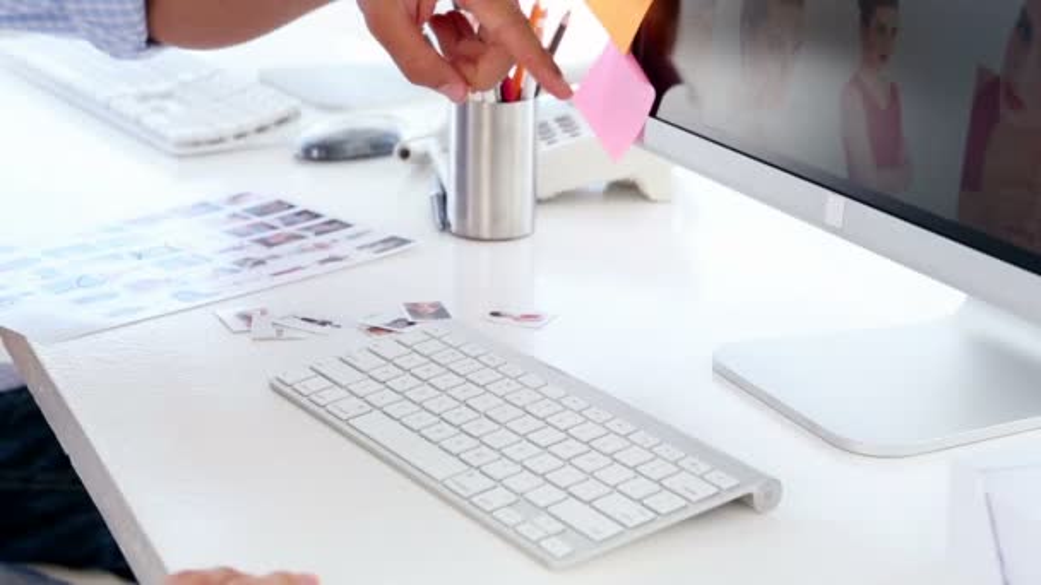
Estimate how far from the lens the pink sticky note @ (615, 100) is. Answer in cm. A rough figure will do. 144 centimeters
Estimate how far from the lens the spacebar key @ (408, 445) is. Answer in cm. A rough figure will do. 115 centimeters
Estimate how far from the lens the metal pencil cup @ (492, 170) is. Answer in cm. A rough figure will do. 148 centimeters
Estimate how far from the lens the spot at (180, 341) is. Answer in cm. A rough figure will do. 131 centimeters
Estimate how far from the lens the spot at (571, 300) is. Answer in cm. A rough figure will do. 139 centimeters
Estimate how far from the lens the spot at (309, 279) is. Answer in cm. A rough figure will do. 141 centimeters
